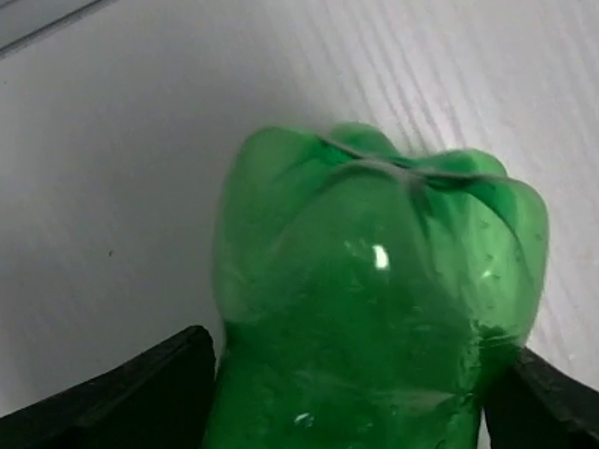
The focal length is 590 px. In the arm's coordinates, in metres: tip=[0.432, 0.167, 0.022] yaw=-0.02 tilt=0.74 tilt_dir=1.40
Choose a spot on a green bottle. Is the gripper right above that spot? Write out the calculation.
Green bottle: pixel (379, 274)
Spot straight below the gripper: (344, 342)
Offset right in the picture ≈ 0.003 m
Offset up in the picture ≈ 0.024 m
Picture right, in the arm's axes = (cos(yaw), sin(yaw)) = (cos(-0.02), sin(-0.02)) = (1.000, -0.020)
Picture up, in the arm's axes = (-sin(yaw), cos(yaw)) = (0.020, 1.000)
Move = offset right × picture right + offset up × picture up = 0.003 × (1.000, -0.020) + 0.024 × (0.020, 1.000) = (0.003, 0.024) m
New position = tip + move = (0.432, 0.167) + (0.003, 0.024) = (0.435, 0.191) m
Distance to move = √(0.003² + 0.024²) = 0.024 m
Lined up (within 0.02 m)? 0.024 ≥ 0.02, so no
